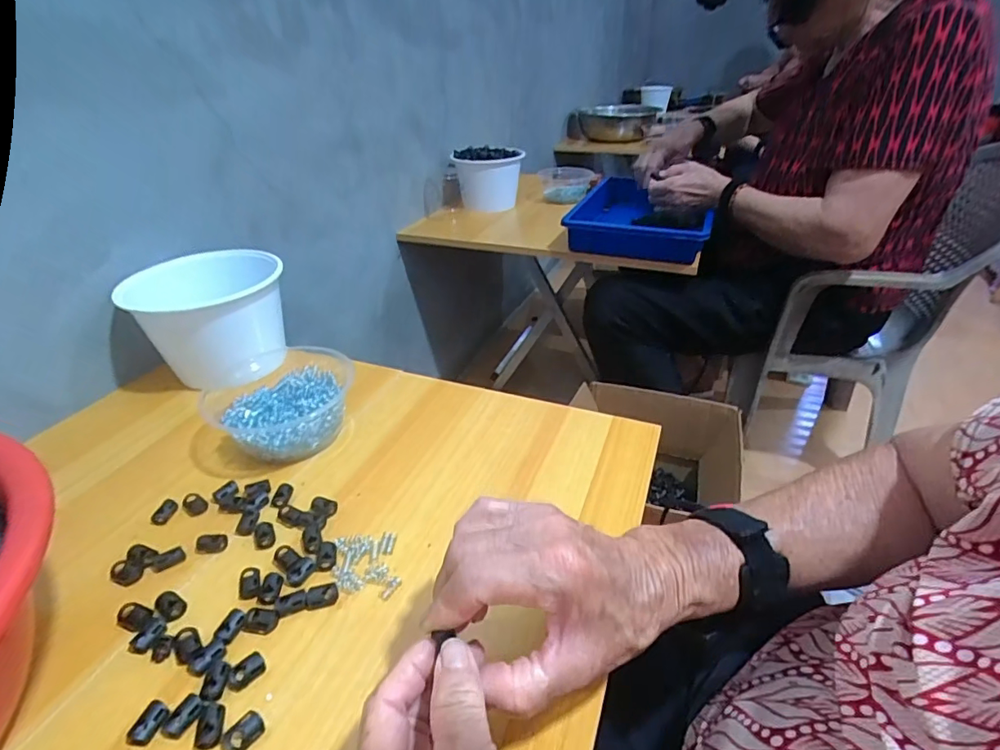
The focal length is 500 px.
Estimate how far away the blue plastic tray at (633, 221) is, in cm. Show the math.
Edges: (562, 218), (710, 235)
Real size ≈ 28.7 cm
Size in the image = √((710 − 562)² + (235 − 218)²) = 149 px
Depth = focal length × real size ÷ size in the image = 500 × 28.7 ÷ 149 = 96.3 cm
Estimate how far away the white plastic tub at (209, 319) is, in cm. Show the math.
Edges: (111, 301), (281, 301)
Real size ≈ 19.9 cm
Size in the image = 281 − 111 = 170 px
Depth = focal length × real size ÷ size in the image = 500 × 19.9 ÷ 170 = 58.5 cm
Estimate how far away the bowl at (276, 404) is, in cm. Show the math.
Edges: (198, 404), (346, 404)
Real size ≈ 14.7 cm
Size in the image = 346 − 198 = 148 px
Depth = focal length × real size ÷ size in the image = 500 × 14.7 ÷ 148 = 49.7 cm
